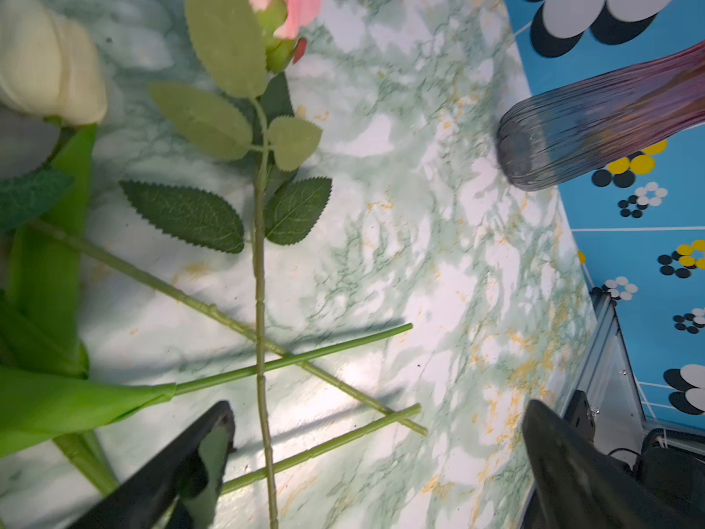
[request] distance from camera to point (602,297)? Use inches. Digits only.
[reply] 21.0
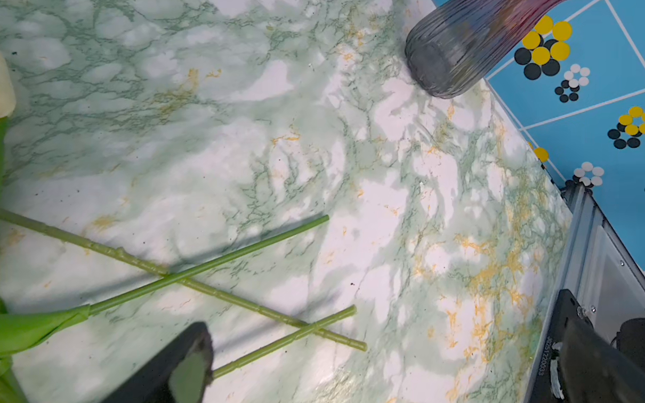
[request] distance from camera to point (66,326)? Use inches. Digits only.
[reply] 8.8
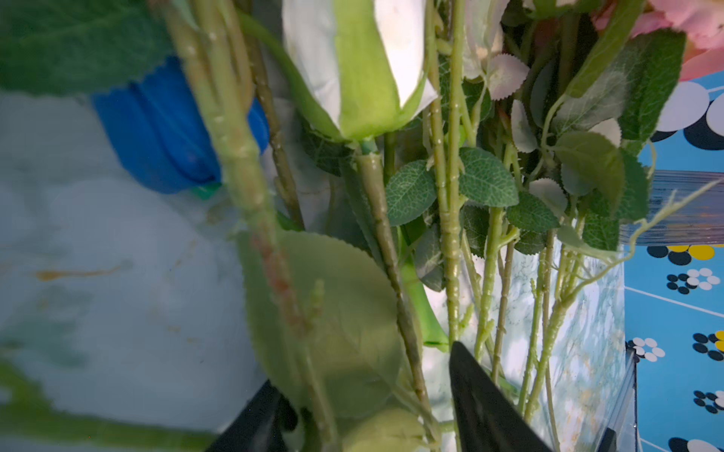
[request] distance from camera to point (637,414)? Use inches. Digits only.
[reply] 22.1
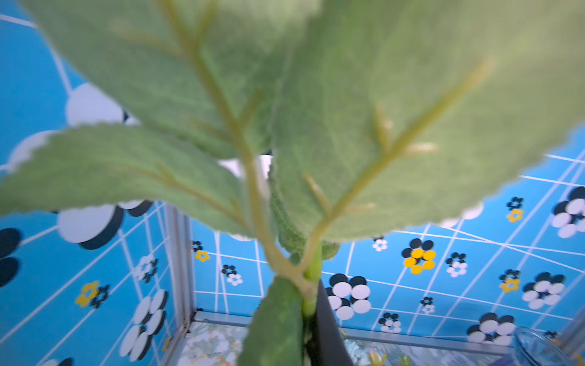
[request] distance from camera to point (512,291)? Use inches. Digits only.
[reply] 24.0
